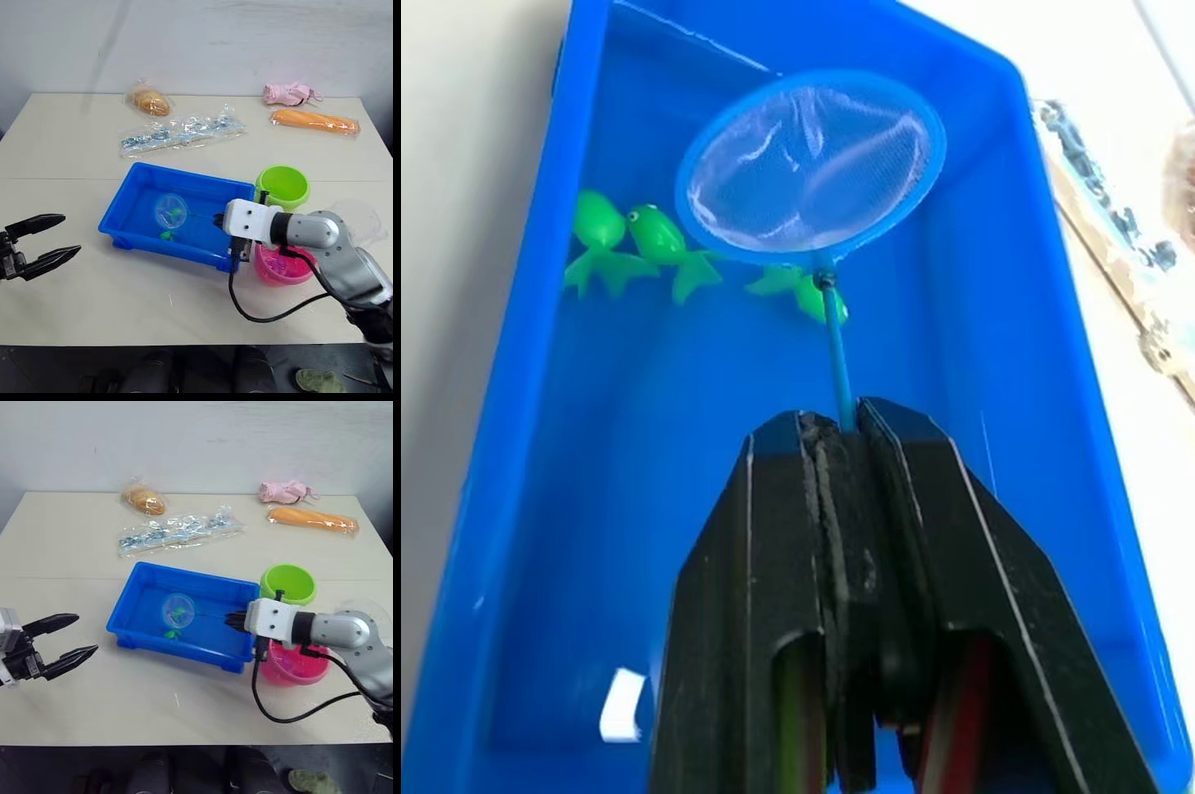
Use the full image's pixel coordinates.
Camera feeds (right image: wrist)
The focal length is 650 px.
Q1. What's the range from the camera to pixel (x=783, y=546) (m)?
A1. 0.062

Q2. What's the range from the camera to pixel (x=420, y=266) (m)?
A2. 0.207

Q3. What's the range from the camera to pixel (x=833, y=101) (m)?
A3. 0.179

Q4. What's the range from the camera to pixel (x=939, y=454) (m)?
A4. 0.072

